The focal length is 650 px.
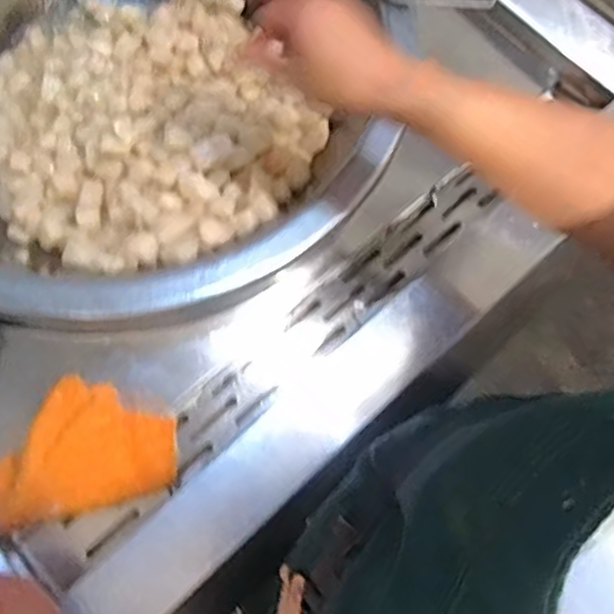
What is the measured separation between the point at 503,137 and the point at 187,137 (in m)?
0.332

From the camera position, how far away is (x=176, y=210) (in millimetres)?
620

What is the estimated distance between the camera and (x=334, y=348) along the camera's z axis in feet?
1.995

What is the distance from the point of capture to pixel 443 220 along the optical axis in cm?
65.5

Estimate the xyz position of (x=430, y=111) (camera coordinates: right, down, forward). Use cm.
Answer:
(8.0, -12.9, 43.0)

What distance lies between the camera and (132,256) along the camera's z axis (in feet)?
1.932

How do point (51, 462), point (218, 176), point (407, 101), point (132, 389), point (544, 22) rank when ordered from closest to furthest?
point (407, 101) < point (51, 462) < point (132, 389) < point (218, 176) < point (544, 22)

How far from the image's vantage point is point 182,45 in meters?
0.737

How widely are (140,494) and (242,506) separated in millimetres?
91

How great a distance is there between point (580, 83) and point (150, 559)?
621mm

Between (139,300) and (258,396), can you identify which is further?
(258,396)

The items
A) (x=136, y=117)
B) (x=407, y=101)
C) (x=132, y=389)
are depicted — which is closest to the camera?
(x=407, y=101)

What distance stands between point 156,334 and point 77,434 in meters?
0.114

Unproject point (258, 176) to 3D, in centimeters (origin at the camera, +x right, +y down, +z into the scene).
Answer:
(-4.7, -12.4, 61.1)

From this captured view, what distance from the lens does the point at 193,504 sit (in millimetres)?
500

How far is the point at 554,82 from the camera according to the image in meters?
0.717

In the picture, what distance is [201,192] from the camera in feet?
2.018

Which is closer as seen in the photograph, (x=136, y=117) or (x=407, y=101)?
(x=407, y=101)

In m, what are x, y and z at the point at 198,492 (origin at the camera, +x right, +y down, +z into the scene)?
(-0.084, 0.142, 0.502)

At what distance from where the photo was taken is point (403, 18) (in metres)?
0.645

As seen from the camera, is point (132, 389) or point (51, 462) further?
point (132, 389)

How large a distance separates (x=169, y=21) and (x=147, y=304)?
390mm
